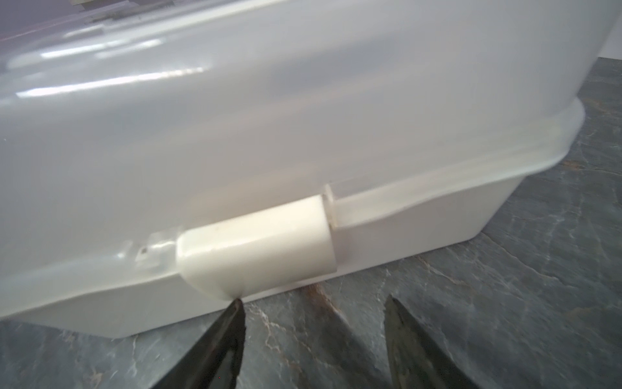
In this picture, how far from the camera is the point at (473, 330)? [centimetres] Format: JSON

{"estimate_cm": 10.8}

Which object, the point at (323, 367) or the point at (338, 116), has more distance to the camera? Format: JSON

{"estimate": "point at (323, 367)"}

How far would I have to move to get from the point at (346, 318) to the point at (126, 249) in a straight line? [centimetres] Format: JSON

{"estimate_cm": 10.6}

